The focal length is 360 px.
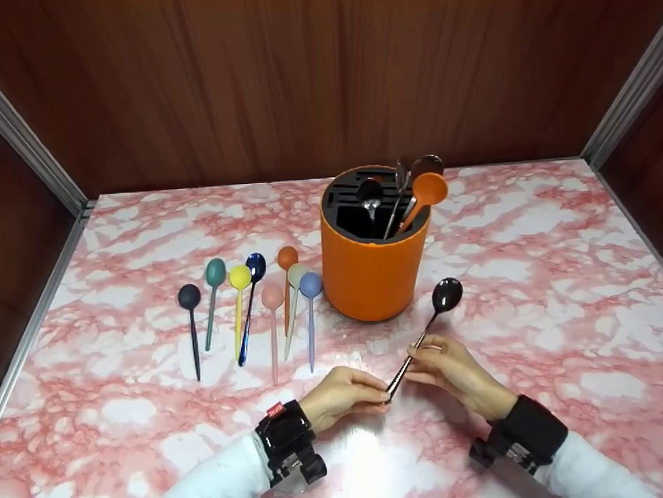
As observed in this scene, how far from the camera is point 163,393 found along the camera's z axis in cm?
55.0

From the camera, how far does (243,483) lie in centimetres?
37.6

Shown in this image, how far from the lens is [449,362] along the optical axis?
0.464m

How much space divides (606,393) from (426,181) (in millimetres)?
412

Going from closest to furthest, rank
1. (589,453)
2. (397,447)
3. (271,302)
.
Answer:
(589,453)
(397,447)
(271,302)

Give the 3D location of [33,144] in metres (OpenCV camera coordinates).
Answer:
(-0.598, -0.210, 0.694)

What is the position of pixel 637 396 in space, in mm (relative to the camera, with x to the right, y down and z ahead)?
(428, 207, 536)

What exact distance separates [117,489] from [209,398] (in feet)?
0.525

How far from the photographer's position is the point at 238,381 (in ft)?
1.839

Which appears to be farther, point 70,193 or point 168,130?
point 70,193

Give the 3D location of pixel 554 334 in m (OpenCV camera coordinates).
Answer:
(0.350, 0.134, 0.595)

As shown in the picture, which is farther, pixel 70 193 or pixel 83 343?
pixel 70 193

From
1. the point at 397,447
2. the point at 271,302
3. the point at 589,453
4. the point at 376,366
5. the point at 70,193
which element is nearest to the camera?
the point at 589,453

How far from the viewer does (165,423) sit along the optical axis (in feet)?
1.721

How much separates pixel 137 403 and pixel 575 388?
65.3 cm

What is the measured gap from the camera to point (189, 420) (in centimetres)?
52.8

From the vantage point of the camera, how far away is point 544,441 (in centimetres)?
39.9

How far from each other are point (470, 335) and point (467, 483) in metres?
0.207

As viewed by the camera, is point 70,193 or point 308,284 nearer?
point 308,284

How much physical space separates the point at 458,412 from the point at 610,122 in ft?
2.243

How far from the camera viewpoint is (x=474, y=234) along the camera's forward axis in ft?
2.353

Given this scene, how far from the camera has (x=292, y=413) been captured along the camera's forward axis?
16.39 inches

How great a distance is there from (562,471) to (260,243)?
560mm
